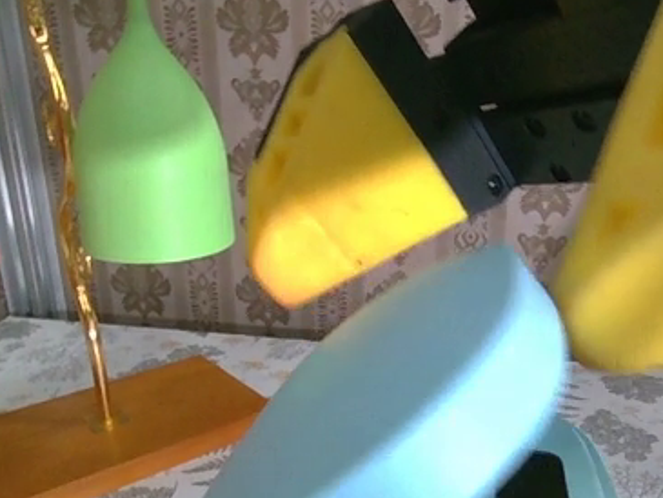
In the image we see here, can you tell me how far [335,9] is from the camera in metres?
0.668

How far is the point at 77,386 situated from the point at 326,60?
52.1 cm

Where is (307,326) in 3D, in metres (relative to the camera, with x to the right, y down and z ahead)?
(-0.024, 0.083, 0.765)

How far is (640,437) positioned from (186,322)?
495 mm

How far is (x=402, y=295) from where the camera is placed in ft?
0.289

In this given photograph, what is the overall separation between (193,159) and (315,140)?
22.4 centimetres

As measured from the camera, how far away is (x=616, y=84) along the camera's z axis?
15.6 centimetres

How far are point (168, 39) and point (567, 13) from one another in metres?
0.618

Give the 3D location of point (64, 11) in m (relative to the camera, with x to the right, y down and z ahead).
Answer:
(-0.251, -0.224, 0.736)

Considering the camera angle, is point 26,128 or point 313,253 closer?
point 313,253

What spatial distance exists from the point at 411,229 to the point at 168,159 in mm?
220

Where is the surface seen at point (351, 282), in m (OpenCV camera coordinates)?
(0.022, 0.035, 0.739)

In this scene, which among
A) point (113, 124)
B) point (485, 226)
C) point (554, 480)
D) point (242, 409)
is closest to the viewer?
point (554, 480)

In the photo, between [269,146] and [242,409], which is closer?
[269,146]

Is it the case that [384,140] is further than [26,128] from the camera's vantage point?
No

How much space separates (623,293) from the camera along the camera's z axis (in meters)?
0.078

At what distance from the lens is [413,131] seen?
7.20 inches

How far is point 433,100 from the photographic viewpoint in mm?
186

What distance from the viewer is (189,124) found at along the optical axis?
38.1 centimetres

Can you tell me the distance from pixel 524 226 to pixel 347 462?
645 millimetres

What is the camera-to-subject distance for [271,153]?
0.585 ft

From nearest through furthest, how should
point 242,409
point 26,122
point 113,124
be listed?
1. point 113,124
2. point 242,409
3. point 26,122

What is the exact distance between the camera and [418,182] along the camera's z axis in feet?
0.604
